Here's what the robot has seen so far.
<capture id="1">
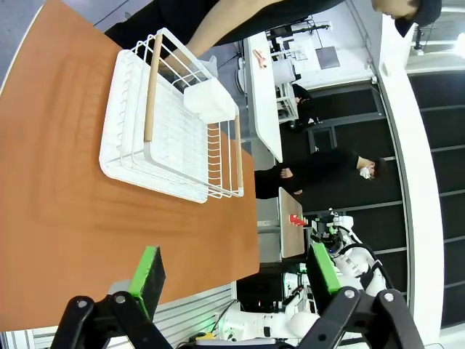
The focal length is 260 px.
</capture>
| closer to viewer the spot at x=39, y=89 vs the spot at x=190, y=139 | the spot at x=39, y=89 |
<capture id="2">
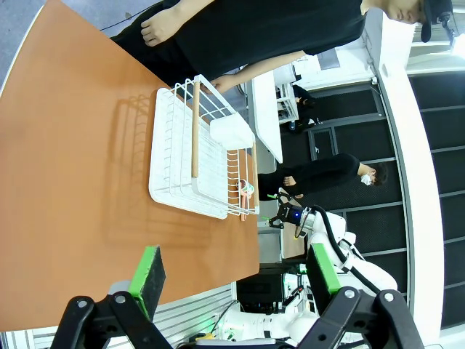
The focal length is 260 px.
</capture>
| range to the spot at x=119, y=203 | 19.6 inches |
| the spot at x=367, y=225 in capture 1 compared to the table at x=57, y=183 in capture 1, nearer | the table at x=57, y=183 in capture 1 |
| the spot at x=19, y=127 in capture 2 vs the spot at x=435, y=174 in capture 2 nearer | the spot at x=19, y=127 in capture 2 |
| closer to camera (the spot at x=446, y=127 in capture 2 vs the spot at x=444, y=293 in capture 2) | the spot at x=444, y=293 in capture 2 |
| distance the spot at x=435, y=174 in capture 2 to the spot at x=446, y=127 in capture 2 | 27.2 inches |
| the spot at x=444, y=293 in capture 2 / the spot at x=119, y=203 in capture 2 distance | 137.6 inches |
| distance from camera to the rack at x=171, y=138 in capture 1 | 27.6 inches |
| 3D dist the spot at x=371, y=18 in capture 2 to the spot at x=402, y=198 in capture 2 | 89.7 inches |
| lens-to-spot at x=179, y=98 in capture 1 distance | 30.0 inches |
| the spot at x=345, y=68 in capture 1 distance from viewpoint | 126.5 inches |
